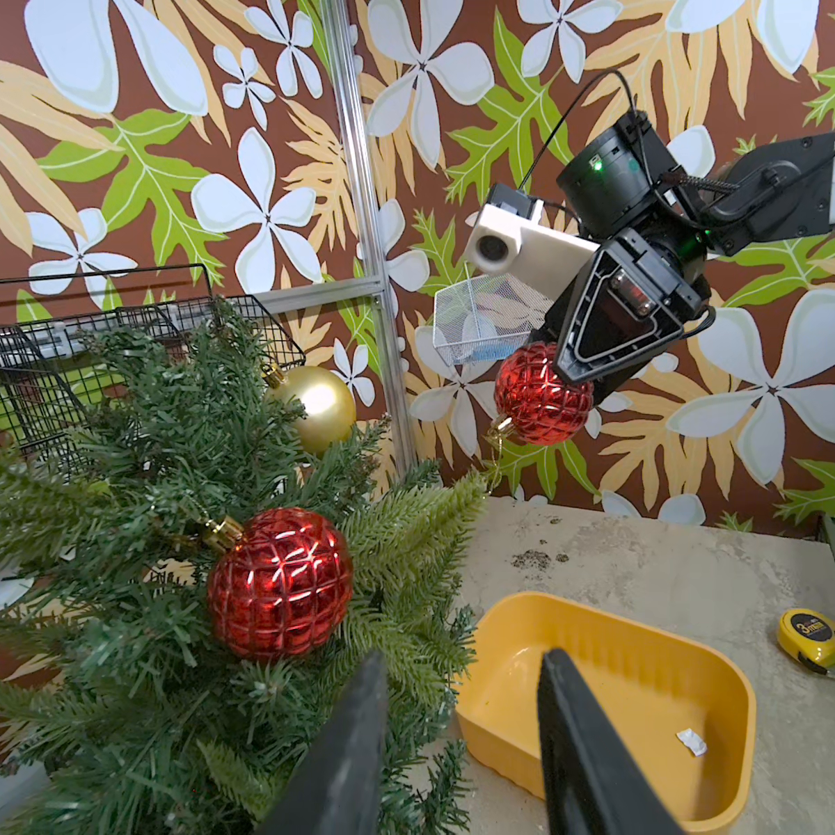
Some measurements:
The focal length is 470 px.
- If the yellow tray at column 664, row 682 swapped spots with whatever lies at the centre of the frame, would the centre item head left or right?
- right
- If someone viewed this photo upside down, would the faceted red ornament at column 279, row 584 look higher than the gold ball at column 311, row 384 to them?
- yes
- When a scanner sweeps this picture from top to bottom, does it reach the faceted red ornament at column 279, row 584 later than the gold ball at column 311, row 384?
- yes
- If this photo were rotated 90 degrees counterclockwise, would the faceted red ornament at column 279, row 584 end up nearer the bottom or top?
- bottom
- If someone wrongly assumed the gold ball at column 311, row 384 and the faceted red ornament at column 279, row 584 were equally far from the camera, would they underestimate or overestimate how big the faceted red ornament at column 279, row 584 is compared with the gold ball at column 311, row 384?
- overestimate
